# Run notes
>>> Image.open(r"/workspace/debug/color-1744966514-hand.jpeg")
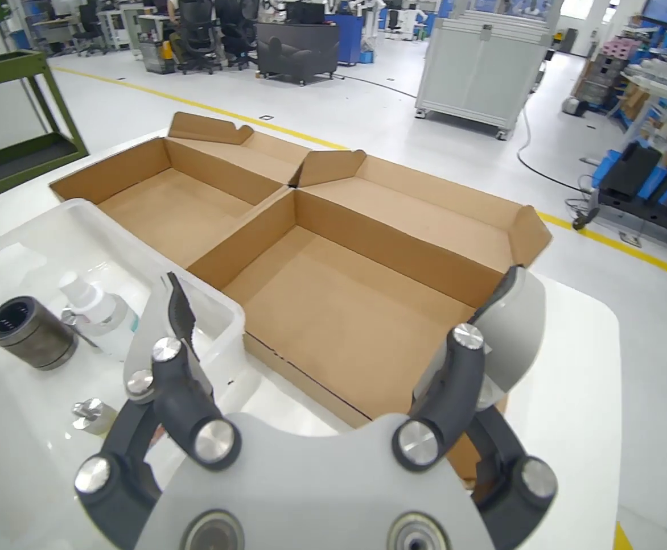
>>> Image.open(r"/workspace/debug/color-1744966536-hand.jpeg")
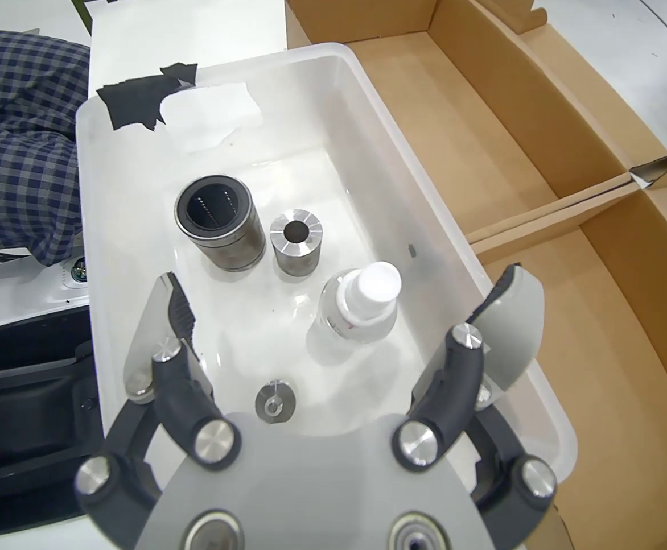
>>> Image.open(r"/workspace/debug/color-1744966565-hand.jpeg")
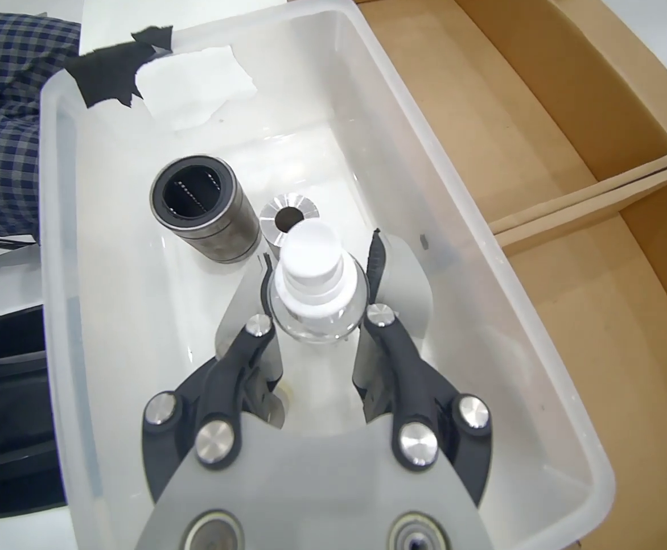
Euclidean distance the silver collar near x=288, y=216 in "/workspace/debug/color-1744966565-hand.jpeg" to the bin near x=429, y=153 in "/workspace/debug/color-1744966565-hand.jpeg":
91 mm
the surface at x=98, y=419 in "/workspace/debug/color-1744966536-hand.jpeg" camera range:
460 mm
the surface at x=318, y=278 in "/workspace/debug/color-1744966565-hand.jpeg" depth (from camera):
80 mm
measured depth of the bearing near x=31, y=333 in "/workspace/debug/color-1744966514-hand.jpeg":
243 mm
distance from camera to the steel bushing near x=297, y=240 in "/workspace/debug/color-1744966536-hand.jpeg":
205 mm
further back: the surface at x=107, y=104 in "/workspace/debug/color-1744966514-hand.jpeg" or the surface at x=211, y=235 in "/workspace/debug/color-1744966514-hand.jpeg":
The surface at x=107, y=104 in "/workspace/debug/color-1744966514-hand.jpeg"
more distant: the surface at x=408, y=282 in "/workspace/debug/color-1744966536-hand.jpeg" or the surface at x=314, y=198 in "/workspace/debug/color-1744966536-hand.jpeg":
The surface at x=314, y=198 in "/workspace/debug/color-1744966536-hand.jpeg"
